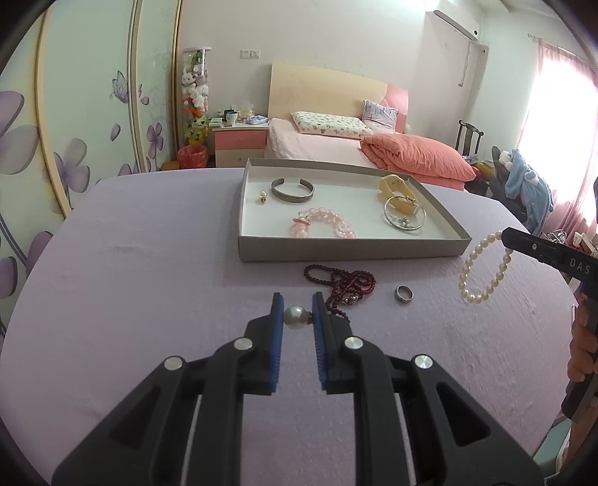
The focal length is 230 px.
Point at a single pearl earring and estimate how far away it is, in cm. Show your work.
Location: (295, 317)
Endpoints: (297, 305), (297, 329)
Apparent size = 329 - 305 = 24 px
Real size: about 1.3 cm
Depth = focal length * real size / apparent size = 230 * 1.3 / 24 = 12.5 cm
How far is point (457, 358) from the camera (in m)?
0.171
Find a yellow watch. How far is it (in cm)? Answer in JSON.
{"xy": [394, 187], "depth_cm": 39.3}
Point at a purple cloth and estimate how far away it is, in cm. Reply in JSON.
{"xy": [150, 299], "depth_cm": 18.5}
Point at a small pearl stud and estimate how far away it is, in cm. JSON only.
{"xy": [263, 196], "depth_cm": 32.3}
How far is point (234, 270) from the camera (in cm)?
22.8
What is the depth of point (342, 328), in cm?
8.4
